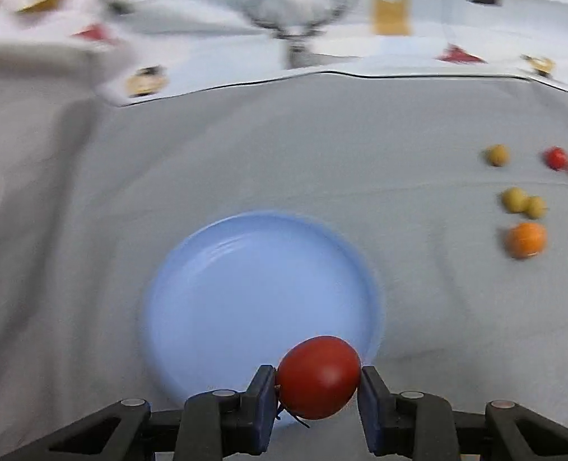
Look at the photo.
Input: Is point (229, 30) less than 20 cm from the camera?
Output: No
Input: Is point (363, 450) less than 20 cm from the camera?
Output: No
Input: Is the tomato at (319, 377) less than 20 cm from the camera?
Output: Yes
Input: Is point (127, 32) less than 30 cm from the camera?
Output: No
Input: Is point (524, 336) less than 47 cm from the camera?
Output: Yes
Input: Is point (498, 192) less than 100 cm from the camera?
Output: Yes
